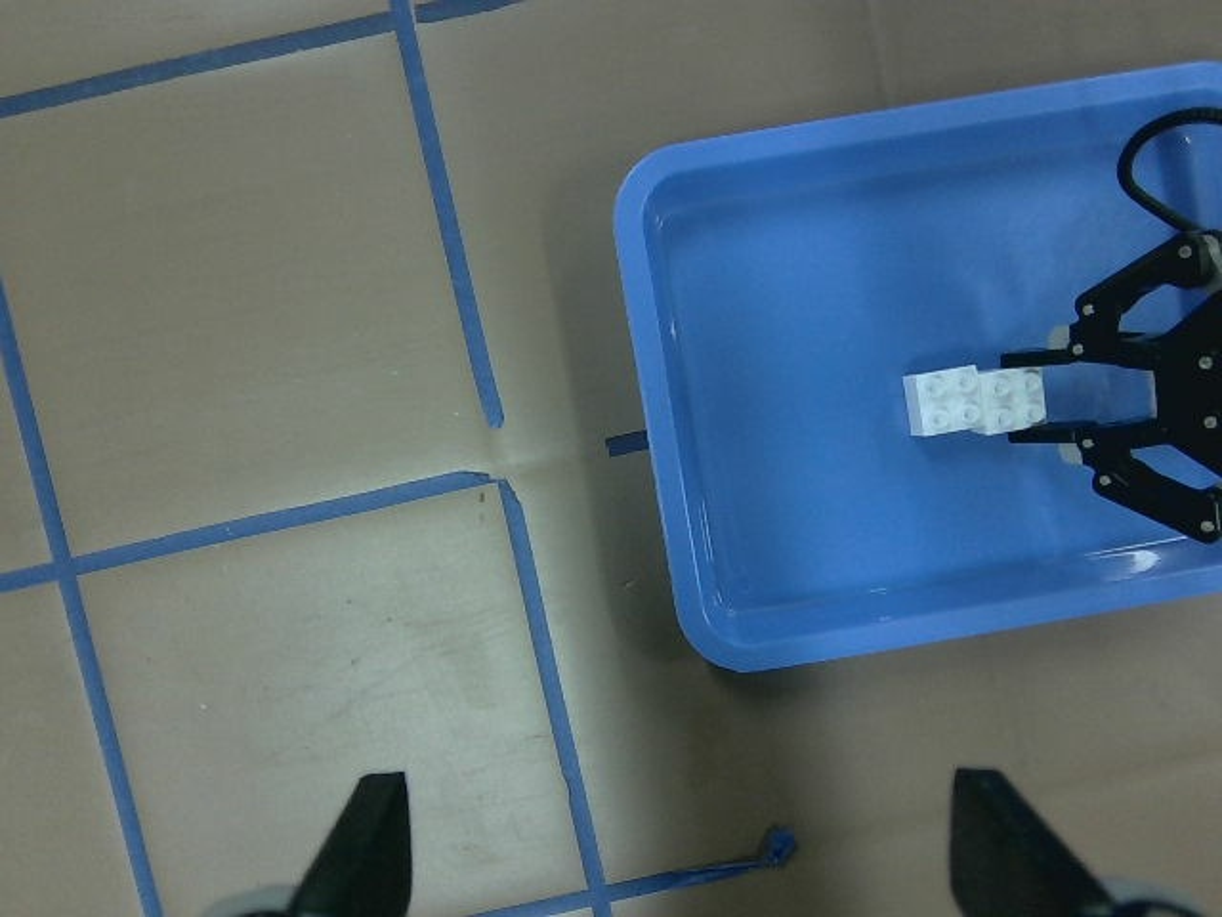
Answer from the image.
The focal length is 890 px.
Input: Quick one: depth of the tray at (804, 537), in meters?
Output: The tray at (804, 537) sits about 0.476 meters away.
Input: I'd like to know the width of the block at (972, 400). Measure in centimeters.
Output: 3.4 centimeters wide.
